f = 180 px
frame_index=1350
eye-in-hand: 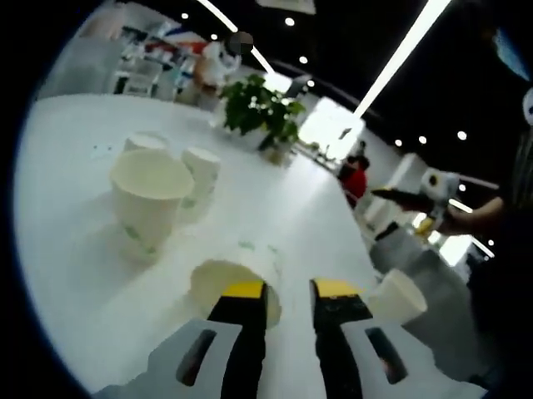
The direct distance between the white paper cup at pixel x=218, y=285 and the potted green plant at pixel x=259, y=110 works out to 0.618 m.
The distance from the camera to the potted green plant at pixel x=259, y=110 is 0.574 m.
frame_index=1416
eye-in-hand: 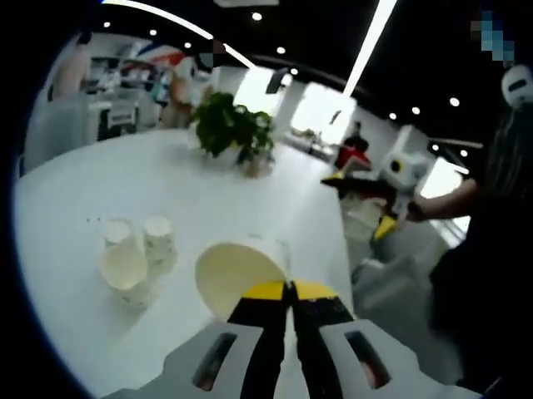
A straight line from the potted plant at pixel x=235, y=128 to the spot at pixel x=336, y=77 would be 4.701 m long.
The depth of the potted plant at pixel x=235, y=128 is 0.594 m.
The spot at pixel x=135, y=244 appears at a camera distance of 0.178 m.
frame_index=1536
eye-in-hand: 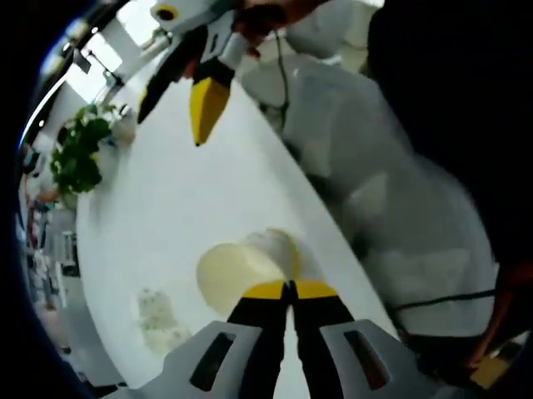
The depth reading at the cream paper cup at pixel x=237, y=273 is 0.104 m.
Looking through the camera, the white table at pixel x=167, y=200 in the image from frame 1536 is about 0.332 m away.
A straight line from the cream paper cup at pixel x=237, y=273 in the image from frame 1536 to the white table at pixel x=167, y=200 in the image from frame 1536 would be 0.329 m long.
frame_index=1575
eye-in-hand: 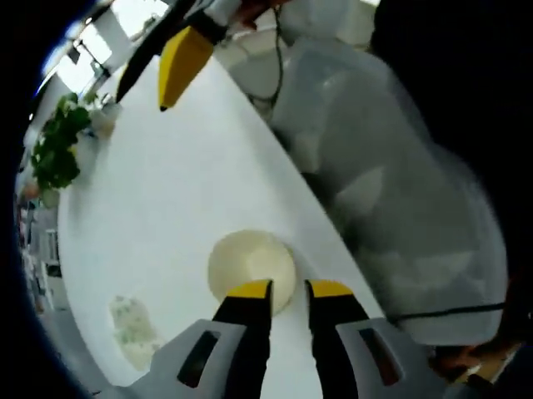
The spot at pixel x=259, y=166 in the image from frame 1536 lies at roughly 0.308 m from the camera.
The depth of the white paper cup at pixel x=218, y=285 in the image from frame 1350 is 0.102 m.
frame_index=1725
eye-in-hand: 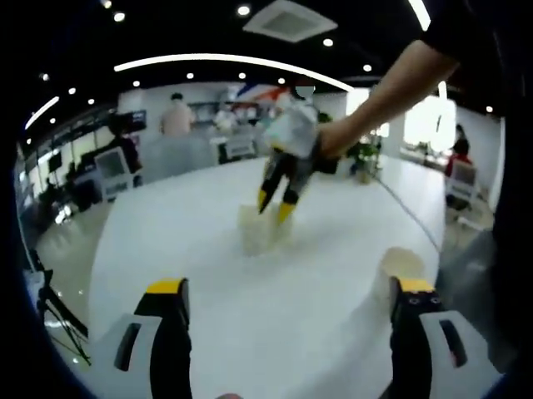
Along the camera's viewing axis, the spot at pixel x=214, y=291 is 0.272 m out.
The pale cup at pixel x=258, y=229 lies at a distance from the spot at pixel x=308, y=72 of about 5.042 m.
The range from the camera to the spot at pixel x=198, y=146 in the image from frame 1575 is 0.272 m.
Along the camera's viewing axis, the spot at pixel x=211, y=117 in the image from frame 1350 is 0.988 m out.
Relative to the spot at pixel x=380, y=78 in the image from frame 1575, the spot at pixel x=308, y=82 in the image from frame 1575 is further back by 0.058 m.
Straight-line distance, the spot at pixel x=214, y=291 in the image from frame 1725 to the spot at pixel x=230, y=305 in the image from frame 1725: 0.043 m.
